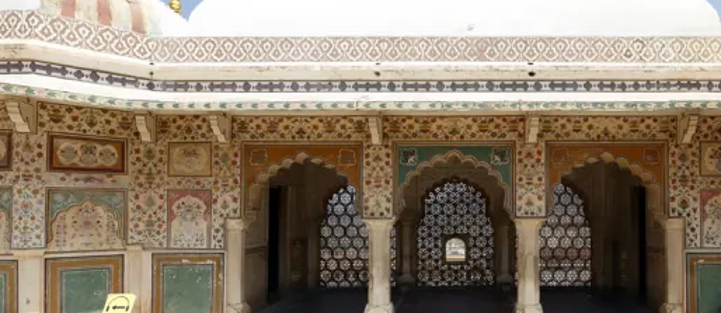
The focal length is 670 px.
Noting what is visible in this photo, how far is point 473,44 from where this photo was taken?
9.88 metres

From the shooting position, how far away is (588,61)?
31.2ft

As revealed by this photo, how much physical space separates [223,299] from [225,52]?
362 centimetres

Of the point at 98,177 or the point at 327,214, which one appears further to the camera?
the point at 327,214

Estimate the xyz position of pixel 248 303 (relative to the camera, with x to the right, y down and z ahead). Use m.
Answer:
(-1.73, 2.34, 11.17)

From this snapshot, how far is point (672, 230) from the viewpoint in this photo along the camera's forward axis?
9.19 meters

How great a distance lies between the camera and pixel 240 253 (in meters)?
10.2

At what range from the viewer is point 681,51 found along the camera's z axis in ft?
30.6

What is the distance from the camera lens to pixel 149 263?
10.1m

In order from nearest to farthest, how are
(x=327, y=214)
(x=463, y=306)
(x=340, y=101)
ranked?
1. (x=340, y=101)
2. (x=463, y=306)
3. (x=327, y=214)

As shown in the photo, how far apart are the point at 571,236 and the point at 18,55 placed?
1069 cm

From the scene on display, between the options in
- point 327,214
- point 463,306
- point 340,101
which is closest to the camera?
point 340,101

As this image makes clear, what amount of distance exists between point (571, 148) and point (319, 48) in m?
4.05

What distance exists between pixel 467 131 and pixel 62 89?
525 centimetres

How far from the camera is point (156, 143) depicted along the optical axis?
1007 cm

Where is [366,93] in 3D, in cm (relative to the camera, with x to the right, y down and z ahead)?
(12, -93, 983)

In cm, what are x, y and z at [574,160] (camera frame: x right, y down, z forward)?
(312, 7, 939)

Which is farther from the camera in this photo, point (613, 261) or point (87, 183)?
point (613, 261)

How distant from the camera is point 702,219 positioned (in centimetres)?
906

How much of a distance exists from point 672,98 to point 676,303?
3.03m

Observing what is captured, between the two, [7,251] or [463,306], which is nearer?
[7,251]

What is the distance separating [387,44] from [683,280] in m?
5.56

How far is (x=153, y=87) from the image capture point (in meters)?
10.3
